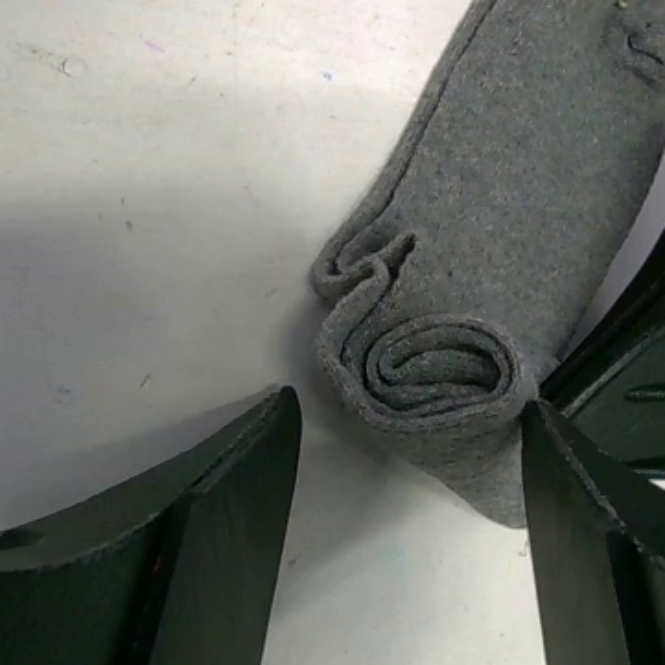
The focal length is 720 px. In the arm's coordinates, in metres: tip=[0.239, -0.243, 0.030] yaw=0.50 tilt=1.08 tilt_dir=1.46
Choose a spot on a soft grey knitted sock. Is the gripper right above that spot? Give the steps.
Soft grey knitted sock: pixel (465, 271)
Spot straight below the gripper: (365, 404)
Gap right in the image ≈ 0.036 m
Gap up in the image ≈ 0.030 m
Image right, in the arm's axes = (cos(yaw), sin(yaw)) = (cos(0.50), sin(0.50)) = (0.878, 0.479)
Image up, in the arm's axes = (-sin(yaw), cos(yaw)) = (-0.479, 0.878)
Move = gap right × image right + gap up × image up = 0.036 × (0.878, 0.479) + 0.030 × (-0.479, 0.878) = (0.017, 0.044) m
New position = tip + move = (0.239, -0.243) + (0.017, 0.044) = (0.256, -0.199) m
Distance to move = √(0.017² + 0.044²) = 0.047 m
Lined up (within 0.02 m)? 0.047 ≥ 0.02, so no
